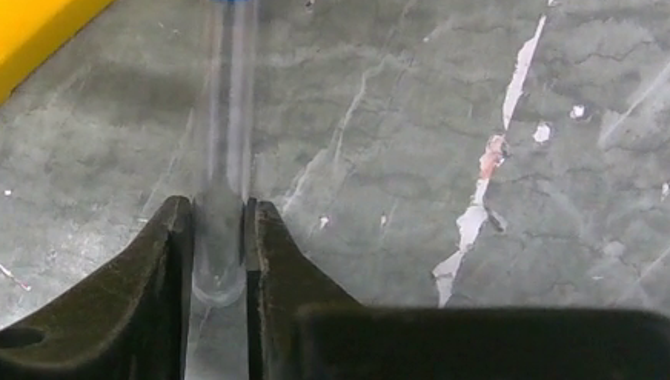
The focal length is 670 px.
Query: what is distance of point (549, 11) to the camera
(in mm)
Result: The depth is 149 mm.
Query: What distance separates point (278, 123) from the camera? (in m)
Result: Roughly 0.149 m from the viewpoint.
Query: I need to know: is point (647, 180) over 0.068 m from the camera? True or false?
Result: true
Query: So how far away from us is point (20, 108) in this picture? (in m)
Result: About 0.143 m.
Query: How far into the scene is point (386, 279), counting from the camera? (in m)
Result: 0.159 m.
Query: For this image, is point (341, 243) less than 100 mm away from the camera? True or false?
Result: false
